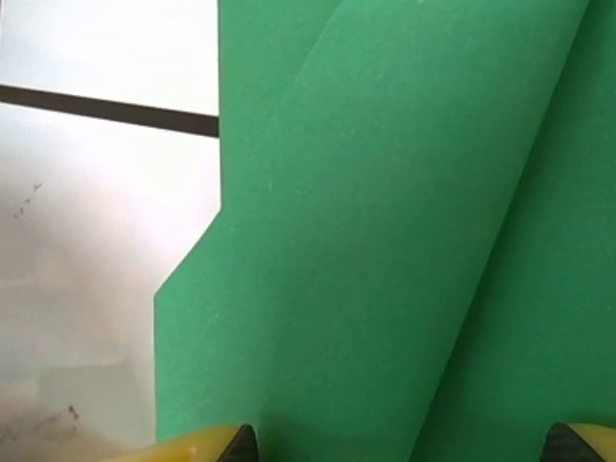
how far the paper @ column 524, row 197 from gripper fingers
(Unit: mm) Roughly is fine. 41 mm.
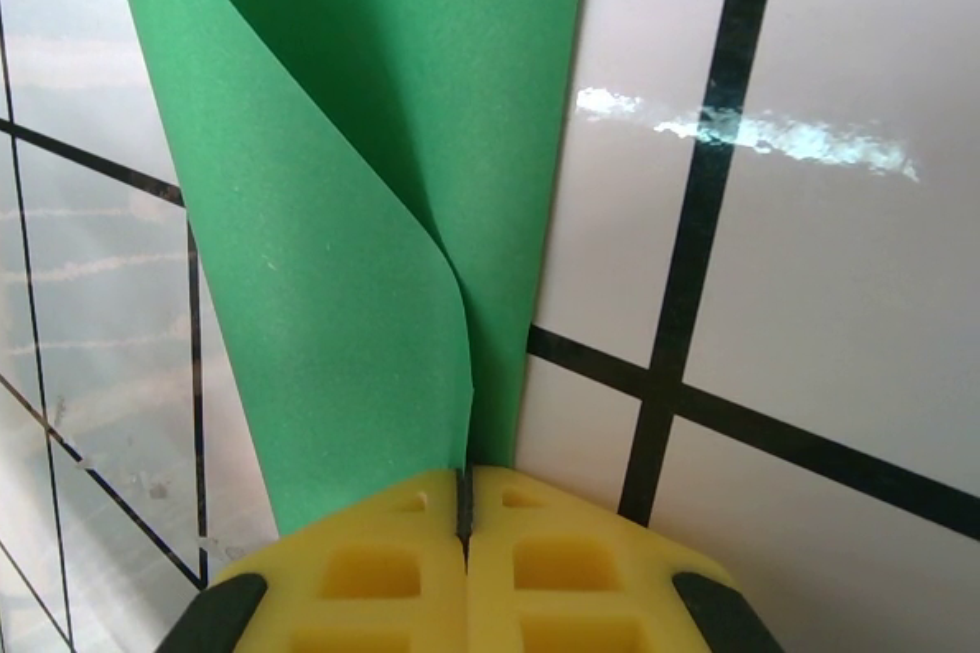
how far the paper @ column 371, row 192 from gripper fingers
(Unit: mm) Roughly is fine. 46 mm.
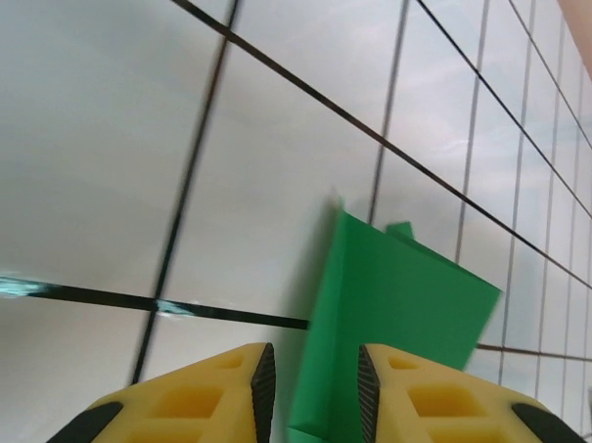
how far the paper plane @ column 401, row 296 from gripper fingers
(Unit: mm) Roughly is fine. 97 mm.
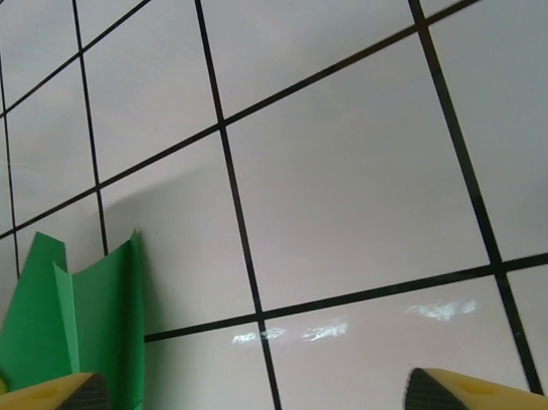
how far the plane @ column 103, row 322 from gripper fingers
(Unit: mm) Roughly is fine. 126 mm.
